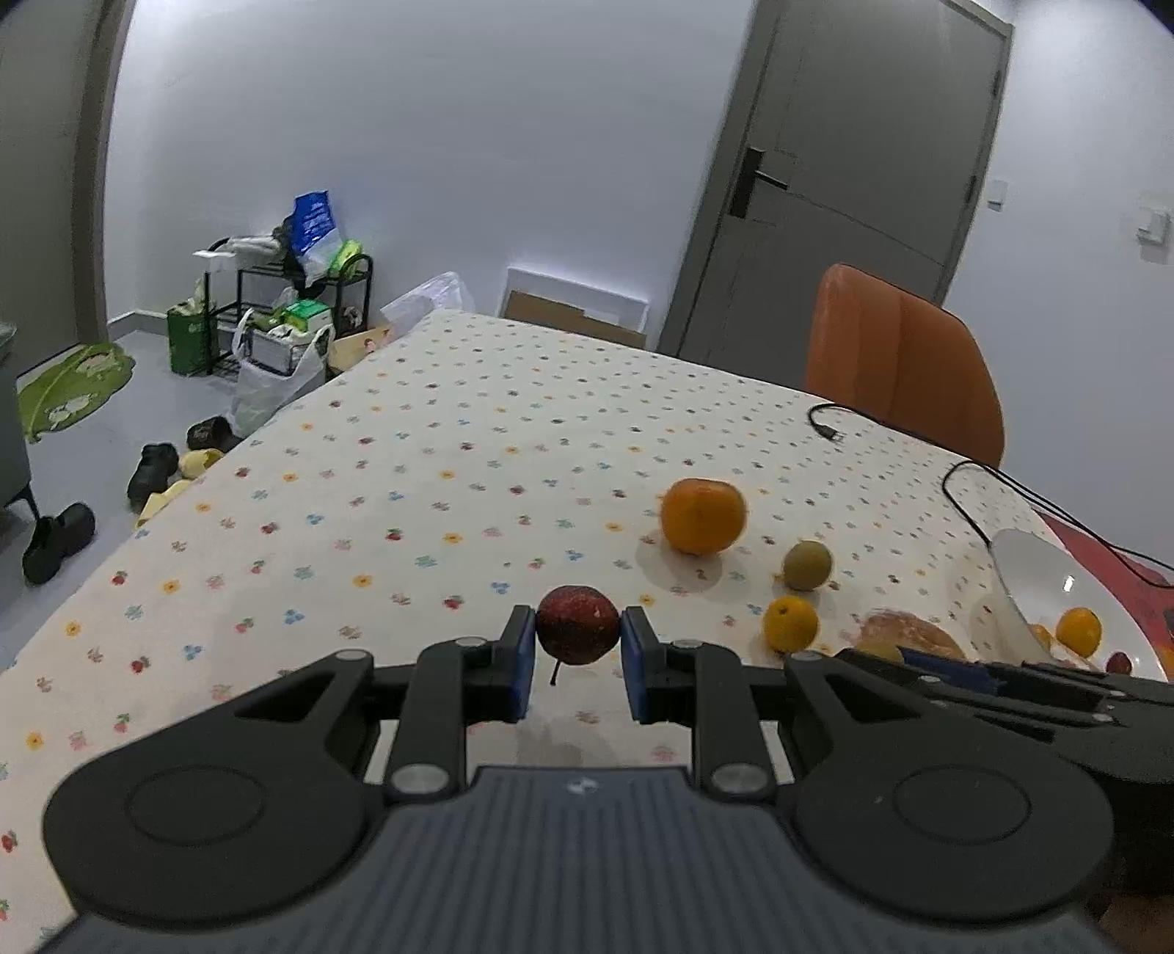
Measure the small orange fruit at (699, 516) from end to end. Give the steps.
Real size ≈ 4.3 cm
Endpoints: (660, 512), (746, 522)
Size in the image = √((746 - 660)² + (522 - 512)²) = 87 px
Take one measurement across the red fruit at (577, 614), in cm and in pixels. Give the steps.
Real size ≈ 2.3 cm
Endpoints: (577, 585), (577, 665)
Size in the image = 665 - 585 = 80 px
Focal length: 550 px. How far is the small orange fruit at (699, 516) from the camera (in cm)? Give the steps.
Depth = focal length × real size / size in the image = 550 × 4.3 / 87 = 27.2 cm
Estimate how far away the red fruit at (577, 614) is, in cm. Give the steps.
Depth = focal length × real size / size in the image = 550 × 2.3 / 80 = 15.8 cm
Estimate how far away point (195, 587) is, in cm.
17.1
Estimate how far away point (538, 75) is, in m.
1.31
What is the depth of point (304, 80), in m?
1.31
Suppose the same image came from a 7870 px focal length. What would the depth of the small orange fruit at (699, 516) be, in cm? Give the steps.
Depth = focal length × real size / size in the image = 7870 × 4.3 / 87 = 389.0 cm
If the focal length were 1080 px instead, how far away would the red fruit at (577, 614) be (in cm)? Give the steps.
Depth = focal length × real size / size in the image = 1080 × 2.3 / 80 = 31.1 cm
